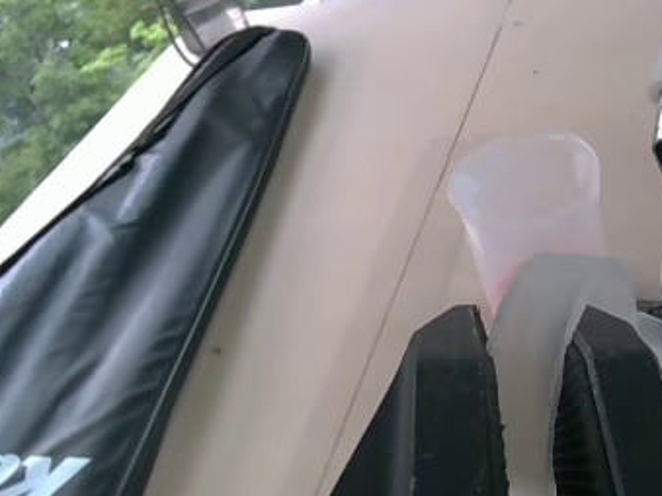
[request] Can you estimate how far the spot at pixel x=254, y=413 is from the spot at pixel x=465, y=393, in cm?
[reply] Around 35.8 cm.
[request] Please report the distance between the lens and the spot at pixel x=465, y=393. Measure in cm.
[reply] Around 7.3 cm.
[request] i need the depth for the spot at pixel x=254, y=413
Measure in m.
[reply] Around 0.419 m.
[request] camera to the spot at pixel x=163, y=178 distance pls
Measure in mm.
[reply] Around 561 mm.
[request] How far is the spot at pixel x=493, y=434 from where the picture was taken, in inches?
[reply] Around 2.7 in.
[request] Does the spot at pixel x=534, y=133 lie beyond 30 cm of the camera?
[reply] Yes.
